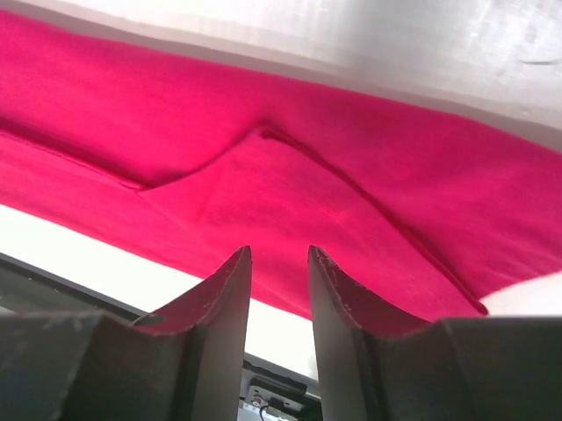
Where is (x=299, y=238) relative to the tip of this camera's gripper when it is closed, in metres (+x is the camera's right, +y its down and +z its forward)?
(0.011, -0.004, 0.054)

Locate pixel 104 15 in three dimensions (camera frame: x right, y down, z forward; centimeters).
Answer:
(-9.2, -10.3, 17.5)

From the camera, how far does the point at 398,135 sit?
151 mm

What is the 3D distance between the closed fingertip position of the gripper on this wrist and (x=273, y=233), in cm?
5.6

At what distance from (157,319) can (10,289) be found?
0.54 m

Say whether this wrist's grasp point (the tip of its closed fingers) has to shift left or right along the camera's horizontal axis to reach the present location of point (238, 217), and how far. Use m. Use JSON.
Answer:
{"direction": "left", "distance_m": 0.024}

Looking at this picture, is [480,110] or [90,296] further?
[90,296]

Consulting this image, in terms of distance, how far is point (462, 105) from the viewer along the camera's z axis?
0.15 meters

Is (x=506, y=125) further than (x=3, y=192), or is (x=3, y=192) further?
(x=3, y=192)

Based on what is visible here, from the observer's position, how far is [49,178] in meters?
0.27

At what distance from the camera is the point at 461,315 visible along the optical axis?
19.1 cm

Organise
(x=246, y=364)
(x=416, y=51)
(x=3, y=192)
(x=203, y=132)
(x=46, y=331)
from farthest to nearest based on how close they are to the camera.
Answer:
1. (x=246, y=364)
2. (x=3, y=192)
3. (x=203, y=132)
4. (x=416, y=51)
5. (x=46, y=331)

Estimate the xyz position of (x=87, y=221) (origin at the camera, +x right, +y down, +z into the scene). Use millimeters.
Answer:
(-167, 5, 292)

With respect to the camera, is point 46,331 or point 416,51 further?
point 416,51

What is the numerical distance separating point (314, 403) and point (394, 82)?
0.13 metres

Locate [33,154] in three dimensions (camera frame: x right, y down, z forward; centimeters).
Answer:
(-17.5, -4.3, 23.9)

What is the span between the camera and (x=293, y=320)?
1.001ft

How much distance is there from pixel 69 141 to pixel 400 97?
0.672 feet

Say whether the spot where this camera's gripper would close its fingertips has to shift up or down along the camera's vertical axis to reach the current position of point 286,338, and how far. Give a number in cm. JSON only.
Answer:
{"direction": "down", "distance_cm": 10.2}

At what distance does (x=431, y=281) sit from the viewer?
0.19 m

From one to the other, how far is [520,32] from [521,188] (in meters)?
0.06

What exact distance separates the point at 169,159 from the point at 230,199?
4.3cm

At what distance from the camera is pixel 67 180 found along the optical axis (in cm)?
26.3

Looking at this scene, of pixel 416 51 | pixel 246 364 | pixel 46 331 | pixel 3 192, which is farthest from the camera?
pixel 246 364

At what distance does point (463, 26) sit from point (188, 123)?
0.428 feet

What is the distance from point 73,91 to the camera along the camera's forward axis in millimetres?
192

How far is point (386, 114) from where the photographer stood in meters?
0.15
